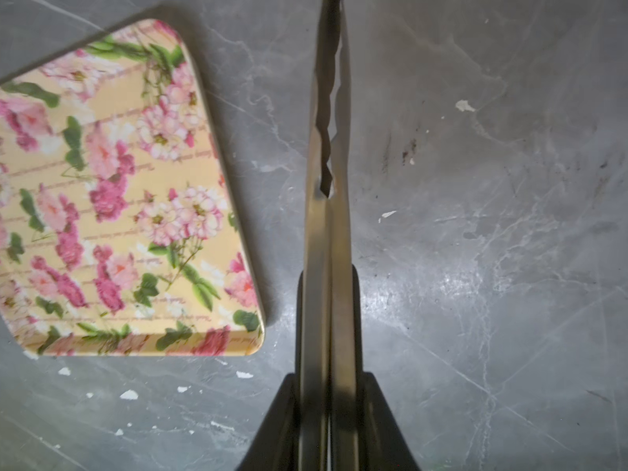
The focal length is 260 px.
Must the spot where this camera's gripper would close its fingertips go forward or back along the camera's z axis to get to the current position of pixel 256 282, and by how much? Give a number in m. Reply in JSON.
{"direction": "forward", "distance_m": 0.113}

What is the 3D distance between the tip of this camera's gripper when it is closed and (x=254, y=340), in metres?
0.129

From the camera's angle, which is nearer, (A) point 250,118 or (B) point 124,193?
(A) point 250,118

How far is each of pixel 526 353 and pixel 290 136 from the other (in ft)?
0.665

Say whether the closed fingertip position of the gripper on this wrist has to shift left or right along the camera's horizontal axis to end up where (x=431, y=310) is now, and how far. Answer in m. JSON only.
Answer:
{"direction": "right", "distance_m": 0.076}

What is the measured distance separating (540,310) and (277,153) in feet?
0.622

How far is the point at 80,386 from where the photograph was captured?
32.3 centimetres

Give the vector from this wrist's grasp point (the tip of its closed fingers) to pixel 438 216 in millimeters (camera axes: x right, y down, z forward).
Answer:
(72, -62, 65)

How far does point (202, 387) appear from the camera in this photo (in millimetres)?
262

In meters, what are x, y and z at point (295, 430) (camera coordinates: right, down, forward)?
(-0.005, 0.048, 0.070)

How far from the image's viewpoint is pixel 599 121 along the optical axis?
0.127 metres

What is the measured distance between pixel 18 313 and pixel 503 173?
1.532 feet

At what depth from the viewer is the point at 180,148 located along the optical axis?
0.190 m

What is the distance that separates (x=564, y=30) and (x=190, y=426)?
410 millimetres

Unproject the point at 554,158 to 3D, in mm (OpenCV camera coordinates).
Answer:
(128, -38, 137)

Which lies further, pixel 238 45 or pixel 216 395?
pixel 216 395

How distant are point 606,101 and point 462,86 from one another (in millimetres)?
67

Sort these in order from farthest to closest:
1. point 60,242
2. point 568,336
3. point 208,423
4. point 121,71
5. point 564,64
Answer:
point 208,423, point 60,242, point 121,71, point 568,336, point 564,64

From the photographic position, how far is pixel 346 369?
0.071 m

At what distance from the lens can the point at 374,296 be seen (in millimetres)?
185

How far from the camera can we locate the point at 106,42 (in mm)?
174

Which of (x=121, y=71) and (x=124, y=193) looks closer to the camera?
(x=121, y=71)

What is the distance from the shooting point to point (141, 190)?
0.686ft

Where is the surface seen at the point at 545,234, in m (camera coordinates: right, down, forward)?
(0.133, -0.001, 0.147)

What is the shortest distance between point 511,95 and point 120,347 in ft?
1.177

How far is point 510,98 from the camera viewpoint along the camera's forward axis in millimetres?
135

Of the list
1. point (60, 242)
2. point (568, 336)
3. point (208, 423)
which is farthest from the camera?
point (208, 423)
